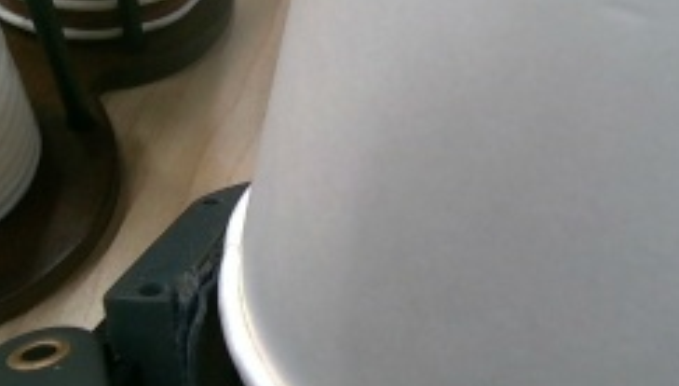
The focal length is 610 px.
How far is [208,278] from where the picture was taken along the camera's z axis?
0.253 feet

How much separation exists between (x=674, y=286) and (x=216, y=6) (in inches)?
9.07

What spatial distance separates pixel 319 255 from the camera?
0.203 feet

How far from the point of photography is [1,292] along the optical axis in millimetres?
180

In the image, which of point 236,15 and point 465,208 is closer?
point 465,208

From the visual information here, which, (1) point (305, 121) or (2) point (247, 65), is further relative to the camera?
(2) point (247, 65)

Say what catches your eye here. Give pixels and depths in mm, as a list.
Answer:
- smooth matte wall (604, 202): 48 mm

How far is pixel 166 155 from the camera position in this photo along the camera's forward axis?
0.738 ft

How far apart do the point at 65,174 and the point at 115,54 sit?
0.053 m

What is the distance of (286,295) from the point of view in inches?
2.59

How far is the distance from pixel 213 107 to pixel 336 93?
0.189 m

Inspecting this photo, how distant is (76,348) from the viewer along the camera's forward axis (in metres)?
0.069

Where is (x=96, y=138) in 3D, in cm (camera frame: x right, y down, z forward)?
(-7.9, -1.8, 21.2)

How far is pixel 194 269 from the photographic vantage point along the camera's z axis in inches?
2.97

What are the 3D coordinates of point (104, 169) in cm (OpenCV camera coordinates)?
(-7.5, -0.7, 20.6)

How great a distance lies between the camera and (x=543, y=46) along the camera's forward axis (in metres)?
0.046

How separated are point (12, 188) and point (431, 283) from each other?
6.62 inches

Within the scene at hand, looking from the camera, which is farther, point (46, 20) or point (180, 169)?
point (180, 169)
